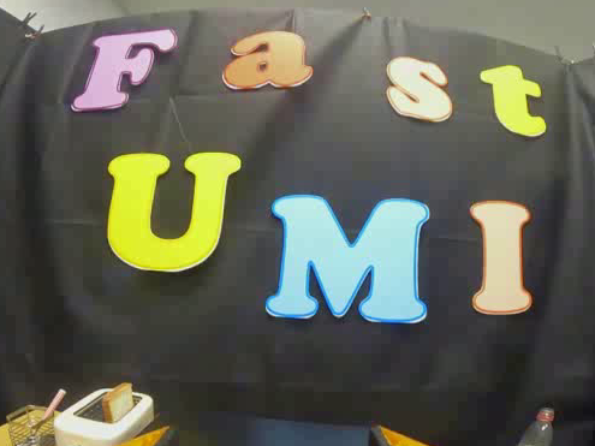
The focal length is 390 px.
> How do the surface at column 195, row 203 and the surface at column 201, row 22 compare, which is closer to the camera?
The surface at column 195, row 203
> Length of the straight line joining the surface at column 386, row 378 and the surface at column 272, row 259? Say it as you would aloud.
Thirty-eight centimetres
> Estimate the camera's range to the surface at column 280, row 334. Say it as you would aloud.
Seventy-six centimetres
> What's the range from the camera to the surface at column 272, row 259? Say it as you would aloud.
Eighty centimetres
